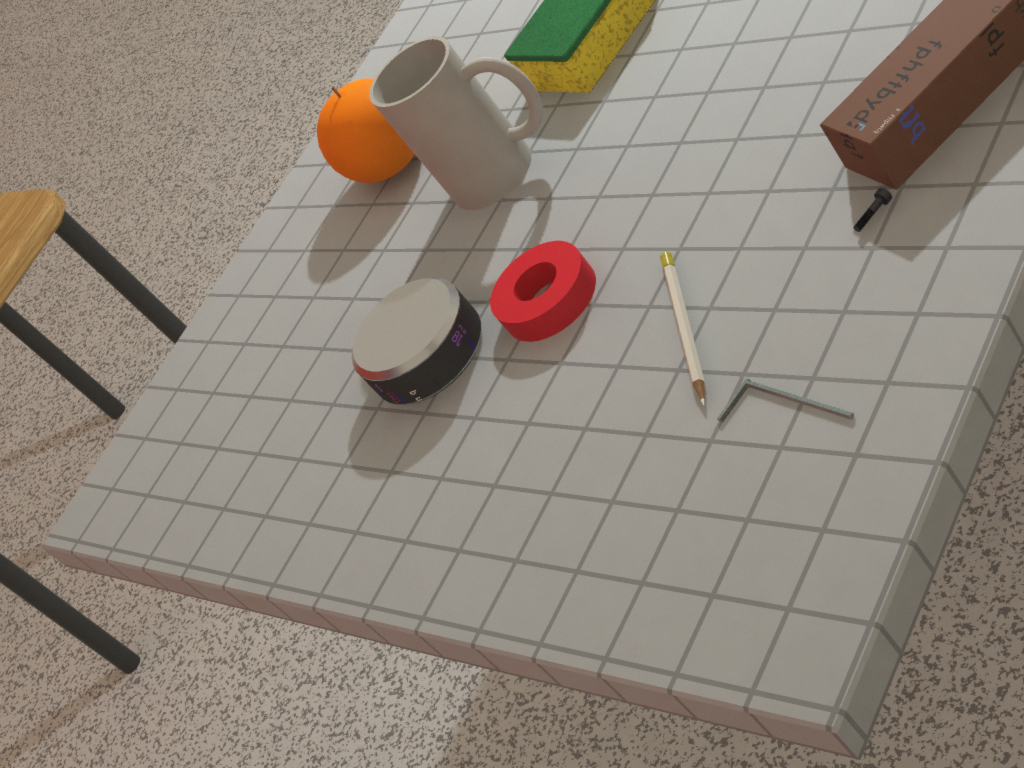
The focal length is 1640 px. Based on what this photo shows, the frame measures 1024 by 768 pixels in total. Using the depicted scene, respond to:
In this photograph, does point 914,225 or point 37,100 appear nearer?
point 914,225

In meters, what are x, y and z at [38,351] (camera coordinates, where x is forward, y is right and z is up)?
(2.406, -0.696, 0.048)

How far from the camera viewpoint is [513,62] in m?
1.20

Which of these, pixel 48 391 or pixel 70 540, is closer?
pixel 70 540

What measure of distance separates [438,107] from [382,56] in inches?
12.27

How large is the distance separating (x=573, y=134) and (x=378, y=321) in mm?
203

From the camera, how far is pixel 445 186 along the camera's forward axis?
115.9 centimetres

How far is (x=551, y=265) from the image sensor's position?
41.18 inches

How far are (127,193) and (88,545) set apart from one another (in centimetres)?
191.9

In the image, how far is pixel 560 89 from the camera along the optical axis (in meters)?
1.19

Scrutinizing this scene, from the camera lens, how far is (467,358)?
105.0 centimetres

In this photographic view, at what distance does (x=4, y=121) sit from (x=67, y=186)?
0.52 metres

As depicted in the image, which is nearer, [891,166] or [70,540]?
[891,166]

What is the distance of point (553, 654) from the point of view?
0.86m

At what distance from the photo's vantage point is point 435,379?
104.3 centimetres

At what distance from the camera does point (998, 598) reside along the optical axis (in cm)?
145.4

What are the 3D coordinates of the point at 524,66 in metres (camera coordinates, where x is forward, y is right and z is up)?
(1.195, 0.009, 0.232)
